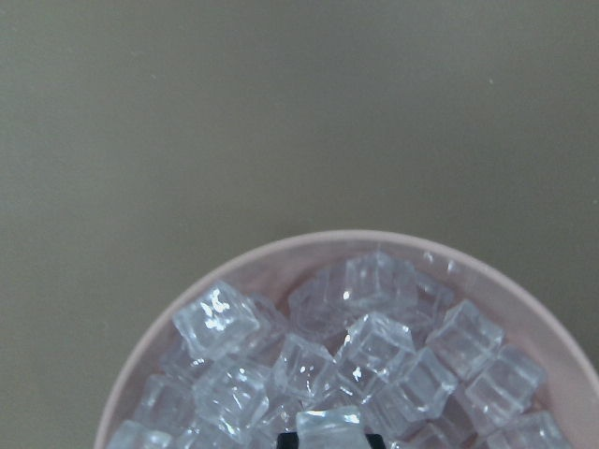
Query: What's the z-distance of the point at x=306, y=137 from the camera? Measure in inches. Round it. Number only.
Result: 11
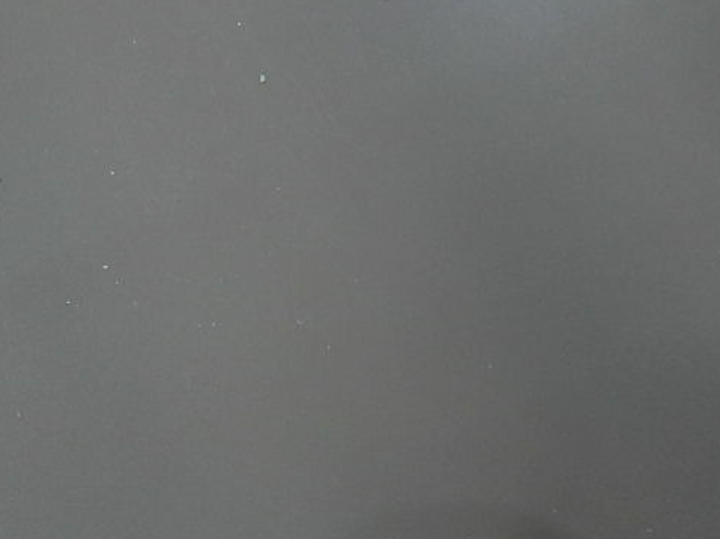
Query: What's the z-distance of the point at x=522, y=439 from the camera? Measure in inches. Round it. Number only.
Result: 13
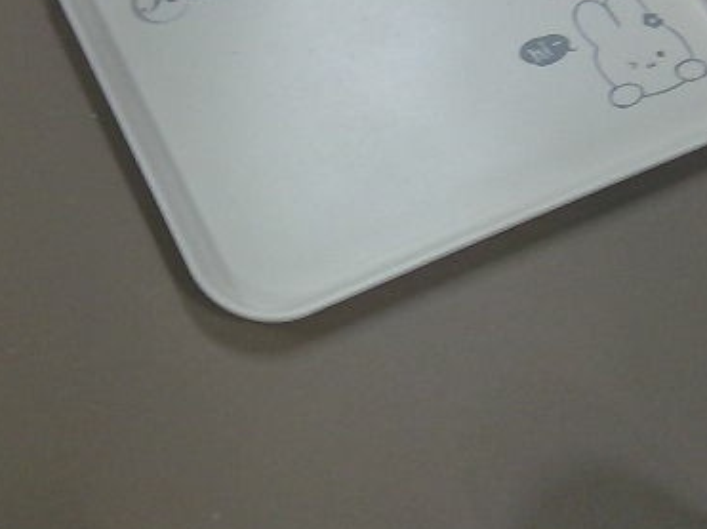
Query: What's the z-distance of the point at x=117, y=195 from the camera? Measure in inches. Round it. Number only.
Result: 15
